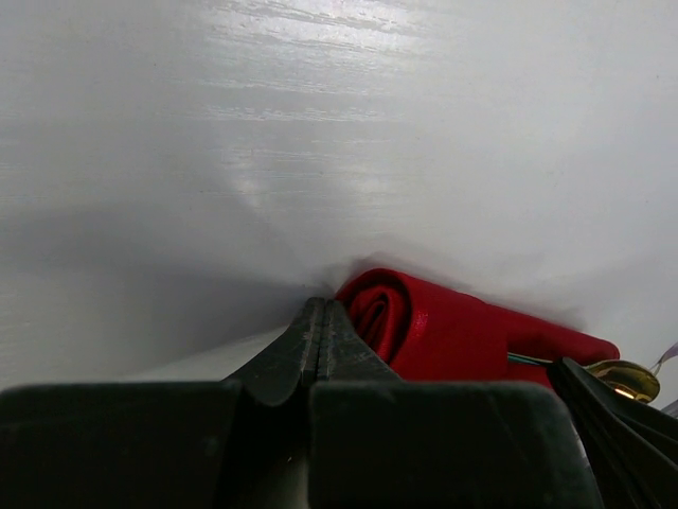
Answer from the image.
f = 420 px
Input: Which sits closer to the camera, the spot at 3,148 or the spot at 521,171, in this frame? Reply in plain English.
Output: Pretty sure it's the spot at 3,148.
Input: Tell me which of the spot at 659,170 and the spot at 178,172 is more distant from the lens. Reply in plain English.
Output: The spot at 659,170 is further.
Input: How far does the spot at 199,64 lie from the point of view of this shot? I need it in cm. Reply in plain English.
Output: Close to 9.3 cm.
Input: How far do you reckon the spot at 252,291 is from the spot at 178,172? I need it in cm. Reply in plain English.
Output: They're about 4.5 cm apart.
Input: how about the spot at 359,110, is it farther than 9.4 cm from the camera
Yes or no?
Output: yes
Input: Tell me how far into the scene the spot at 252,291 sits, measured from the camera. I need it in cm. Reply in plain English.
Output: The camera is 13.2 cm from the spot at 252,291.
Input: What's the 3D distance the spot at 199,64 to the spot at 659,170? I need it in cm. Reply in plain English.
Output: ~25.2 cm
